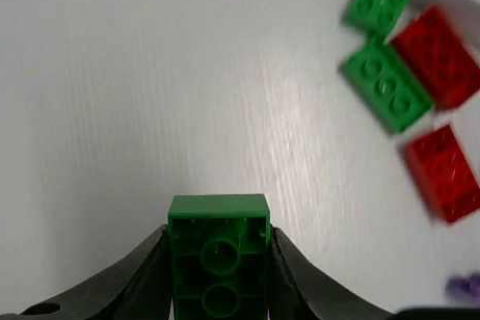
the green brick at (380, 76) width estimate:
1.4 inches
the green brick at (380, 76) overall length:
2.4 inches
